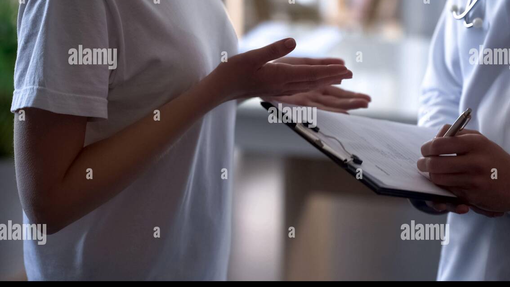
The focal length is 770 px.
The clipboard at [356, 163] sits 92.7 cm from the camera.
